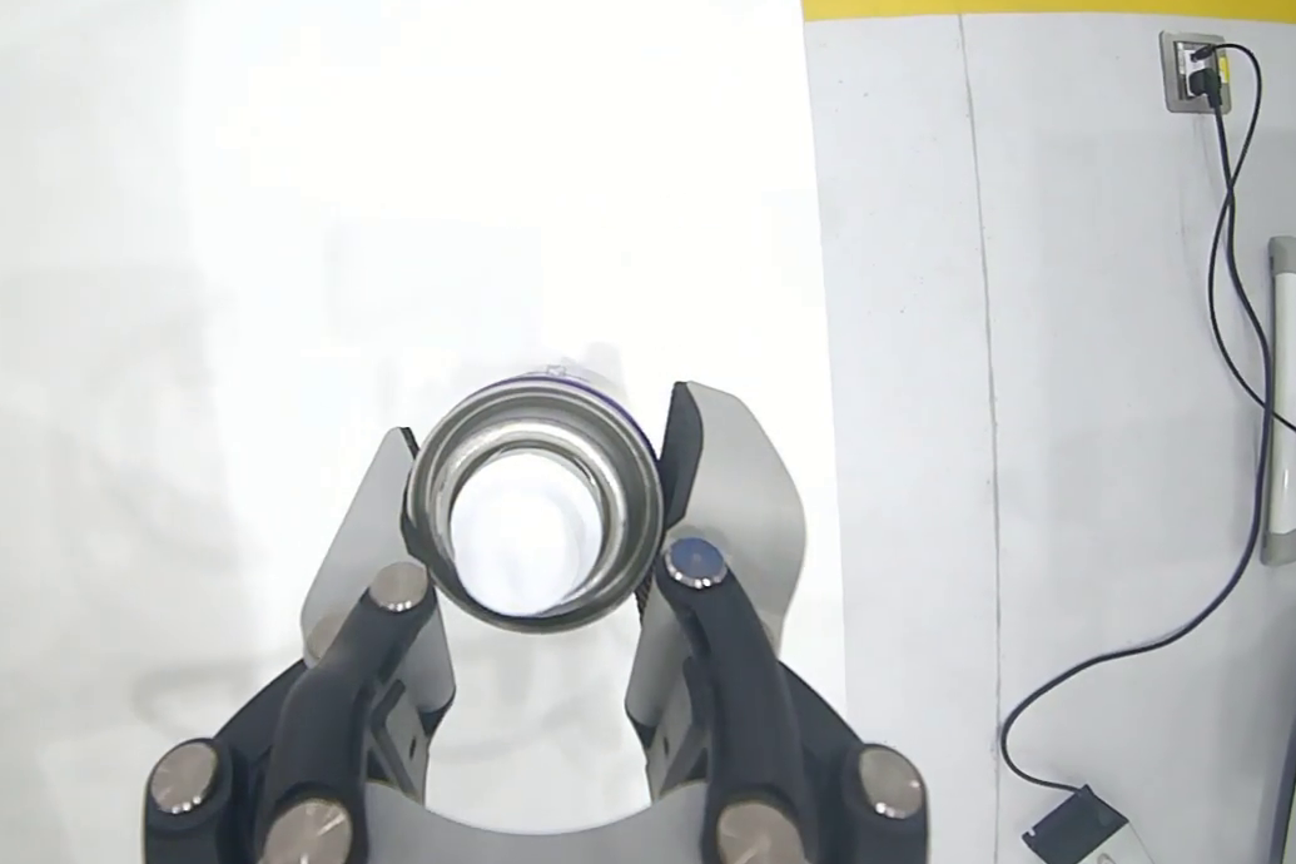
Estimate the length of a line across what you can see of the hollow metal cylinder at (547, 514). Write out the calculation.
Actual span ≈ 4.1 cm
Endpoints: (447, 415), (628, 595)
Span in the image = sqrt((628 - 447)^2 + (595 - 415)^2) = 255 px
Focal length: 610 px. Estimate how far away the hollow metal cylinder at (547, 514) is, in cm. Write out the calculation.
Distance from the camera = focal length * actual span / span in the image = 610 * 4.1 / 255 = 9.8 cm
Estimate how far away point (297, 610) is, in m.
0.195
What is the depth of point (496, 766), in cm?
20.0
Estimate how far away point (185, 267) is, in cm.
18.7
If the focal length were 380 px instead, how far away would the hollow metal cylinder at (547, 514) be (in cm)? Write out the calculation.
Distance from the camera = focal length * actual span / span in the image = 380 * 4.1 / 255 = 6.1 cm
